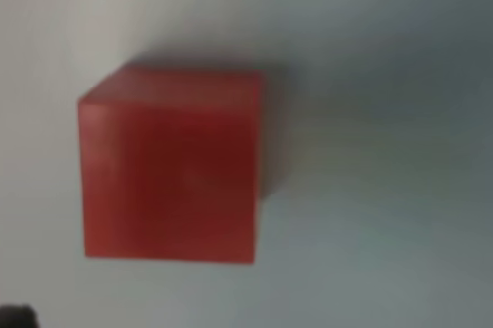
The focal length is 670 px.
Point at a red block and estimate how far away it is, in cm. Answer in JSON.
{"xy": [171, 136], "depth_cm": 14.2}
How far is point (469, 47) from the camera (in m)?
0.164
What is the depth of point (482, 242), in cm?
18.0
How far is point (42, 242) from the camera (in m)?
0.182
